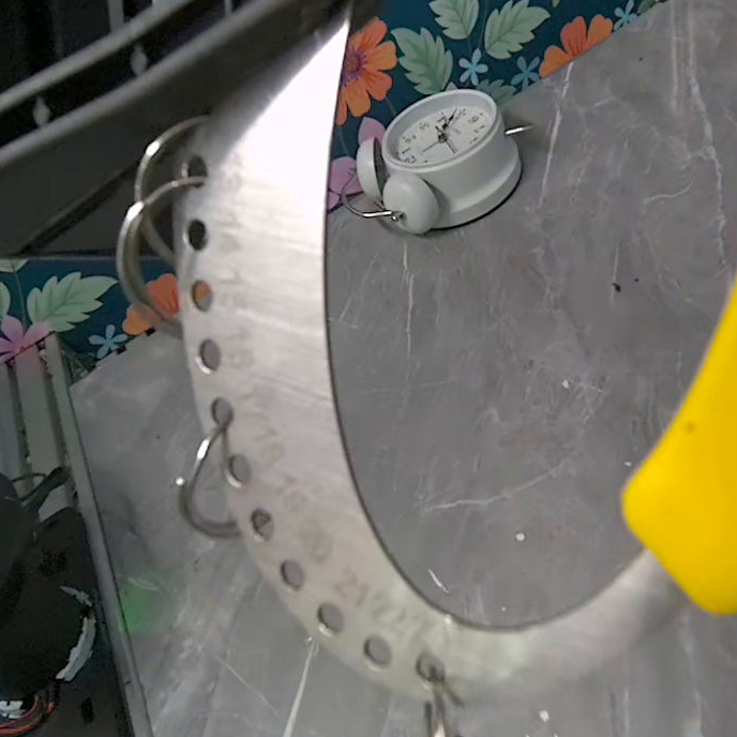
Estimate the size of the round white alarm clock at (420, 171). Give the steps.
Physical size ≈ 11.9 cm
Edge pixels: (370, 197), (504, 130)
Size in the image = √((504 - 370)² + (197 - 130)²) = 150 px
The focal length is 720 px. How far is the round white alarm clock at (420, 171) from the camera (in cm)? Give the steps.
Depth = focal length · physical size / size in the image = 720 · 11.9 / 150 = 57.1 cm
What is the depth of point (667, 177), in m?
0.559
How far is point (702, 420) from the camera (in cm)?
7.6
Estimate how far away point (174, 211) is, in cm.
10.3
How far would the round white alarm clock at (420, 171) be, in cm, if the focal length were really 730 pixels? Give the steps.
Depth = focal length · physical size / size in the image = 730 · 11.9 / 150 = 57.9 cm
